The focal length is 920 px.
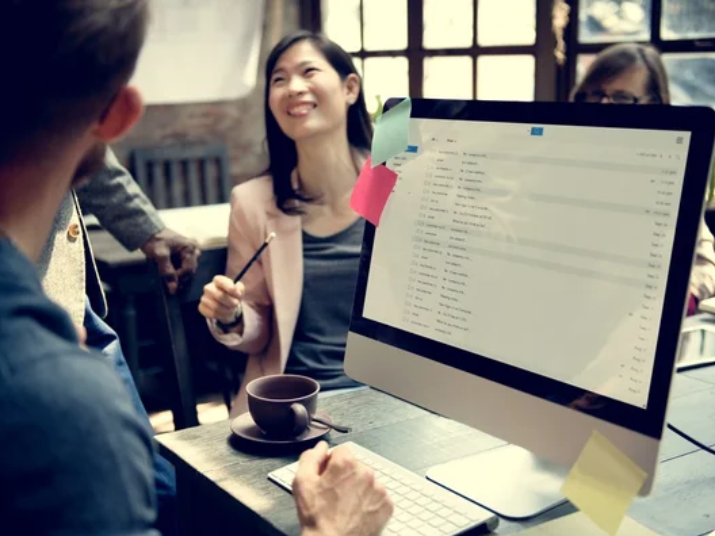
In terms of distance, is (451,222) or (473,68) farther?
(473,68)

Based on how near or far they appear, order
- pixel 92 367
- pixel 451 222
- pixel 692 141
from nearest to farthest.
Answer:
pixel 92 367 < pixel 692 141 < pixel 451 222

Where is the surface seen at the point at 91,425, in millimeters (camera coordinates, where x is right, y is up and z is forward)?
(-172, -102, 592)

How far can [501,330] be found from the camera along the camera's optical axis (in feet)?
3.42

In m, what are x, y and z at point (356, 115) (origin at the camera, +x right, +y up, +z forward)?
(0.00, 0.37, 2.23)

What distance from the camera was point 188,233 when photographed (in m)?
2.70

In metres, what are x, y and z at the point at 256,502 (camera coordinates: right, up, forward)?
(-0.12, -0.27, 1.06)

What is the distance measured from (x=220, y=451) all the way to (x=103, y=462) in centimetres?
63

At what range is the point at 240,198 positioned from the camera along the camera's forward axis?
6.73 feet

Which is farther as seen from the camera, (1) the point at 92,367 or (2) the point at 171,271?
(2) the point at 171,271

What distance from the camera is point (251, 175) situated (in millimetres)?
4828

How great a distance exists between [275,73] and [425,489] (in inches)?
51.4

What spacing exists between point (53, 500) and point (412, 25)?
3638mm

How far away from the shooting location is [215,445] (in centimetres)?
123

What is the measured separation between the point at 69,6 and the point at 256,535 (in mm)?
831

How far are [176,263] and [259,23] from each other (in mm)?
3198

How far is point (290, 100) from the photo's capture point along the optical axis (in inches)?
81.5

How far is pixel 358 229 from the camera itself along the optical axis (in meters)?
2.04

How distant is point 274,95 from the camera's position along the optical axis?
209cm

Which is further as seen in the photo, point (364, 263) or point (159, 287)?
point (159, 287)

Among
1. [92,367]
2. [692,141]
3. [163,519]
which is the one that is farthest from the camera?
[163,519]

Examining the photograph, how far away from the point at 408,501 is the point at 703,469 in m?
0.38

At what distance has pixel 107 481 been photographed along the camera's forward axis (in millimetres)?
593
